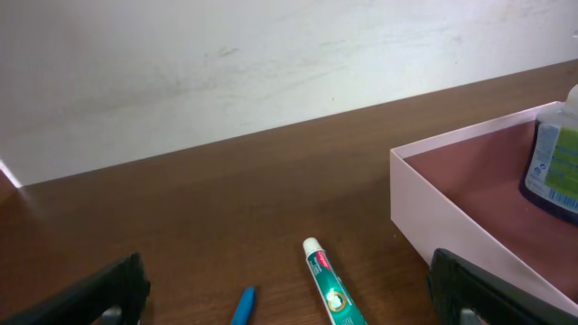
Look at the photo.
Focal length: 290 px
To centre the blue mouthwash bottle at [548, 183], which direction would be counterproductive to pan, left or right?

left

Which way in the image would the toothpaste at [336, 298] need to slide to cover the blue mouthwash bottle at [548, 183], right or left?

right

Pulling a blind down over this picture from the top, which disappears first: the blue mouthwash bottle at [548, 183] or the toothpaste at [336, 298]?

the blue mouthwash bottle

